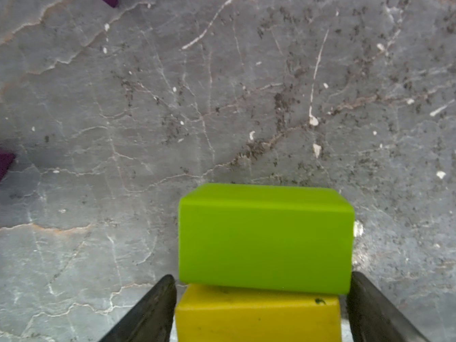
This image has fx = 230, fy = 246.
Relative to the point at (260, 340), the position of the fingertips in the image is higher.
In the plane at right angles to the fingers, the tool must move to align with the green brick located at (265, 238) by 0cm right and 3cm up.
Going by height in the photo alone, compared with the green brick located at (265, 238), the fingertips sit lower.
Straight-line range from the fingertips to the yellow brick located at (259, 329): 2cm.
